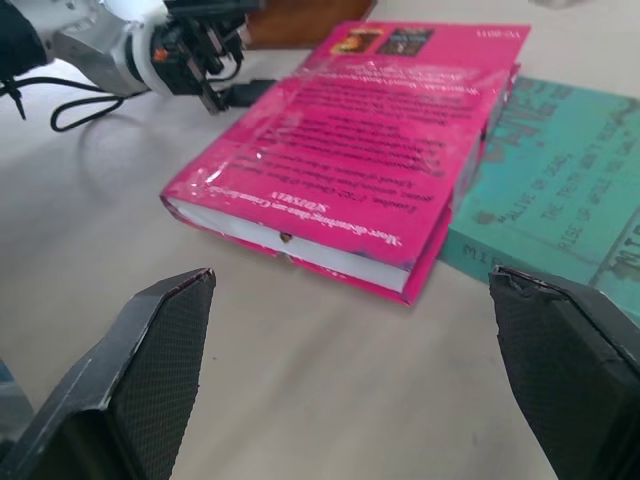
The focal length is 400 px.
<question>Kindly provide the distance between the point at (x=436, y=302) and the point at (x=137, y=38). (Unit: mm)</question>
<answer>308 millimeters.</answer>
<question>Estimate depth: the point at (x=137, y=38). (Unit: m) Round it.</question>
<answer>0.32 meters.</answer>
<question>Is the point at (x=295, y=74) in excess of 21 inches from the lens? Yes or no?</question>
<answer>No.</answer>
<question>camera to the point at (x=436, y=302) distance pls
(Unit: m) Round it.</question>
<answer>0.22 meters.</answer>
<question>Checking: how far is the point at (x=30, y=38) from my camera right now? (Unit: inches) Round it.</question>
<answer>12 inches.</answer>
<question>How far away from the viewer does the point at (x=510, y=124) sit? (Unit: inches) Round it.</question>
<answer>10 inches.</answer>
